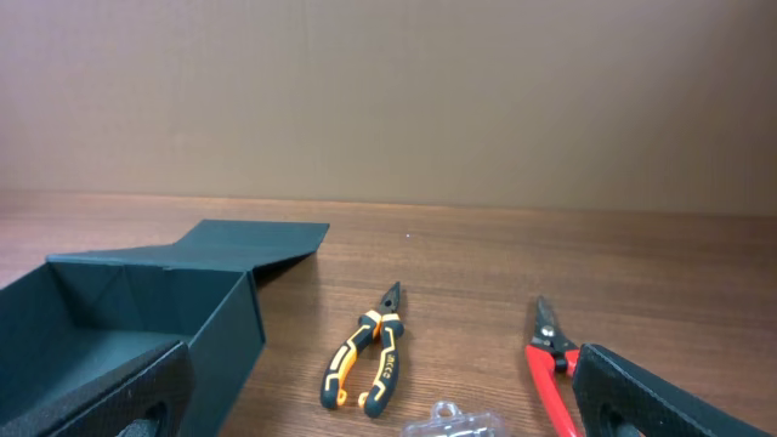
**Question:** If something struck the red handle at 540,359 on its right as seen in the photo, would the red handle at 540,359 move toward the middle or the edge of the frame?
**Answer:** the middle

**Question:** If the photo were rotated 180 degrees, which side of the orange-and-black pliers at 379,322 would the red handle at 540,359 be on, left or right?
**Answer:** left

